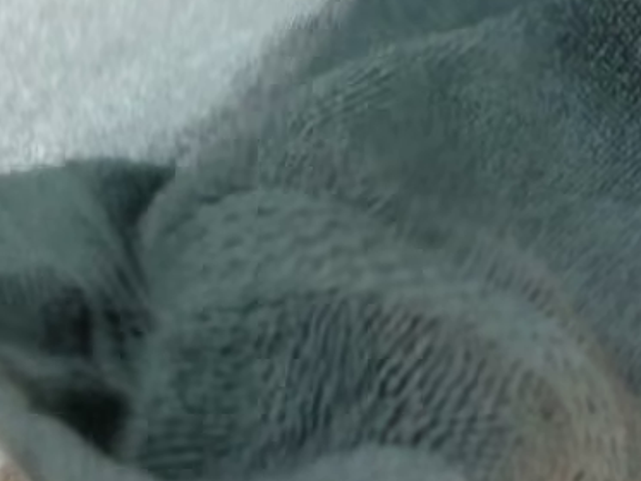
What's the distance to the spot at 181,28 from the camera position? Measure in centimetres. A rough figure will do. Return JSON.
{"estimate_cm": 33}
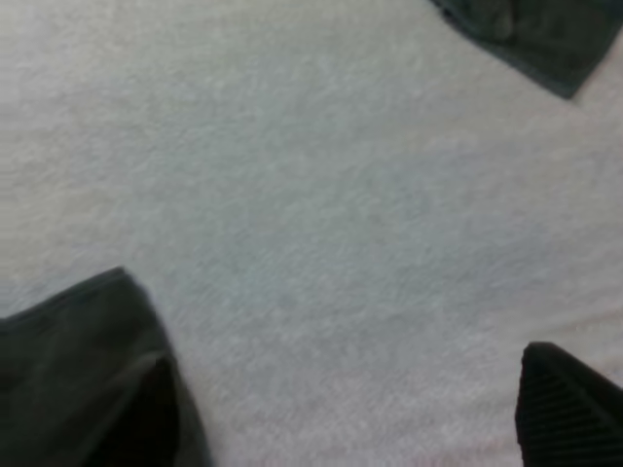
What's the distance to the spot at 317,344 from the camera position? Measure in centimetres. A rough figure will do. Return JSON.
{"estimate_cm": 44}
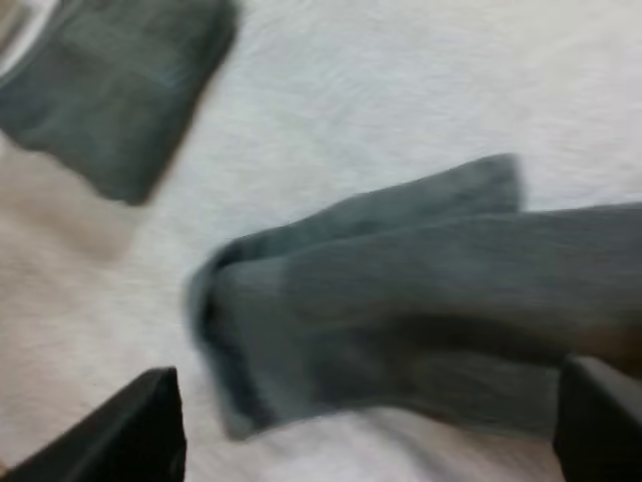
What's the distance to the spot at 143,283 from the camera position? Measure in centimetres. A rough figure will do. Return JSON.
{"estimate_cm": 38}
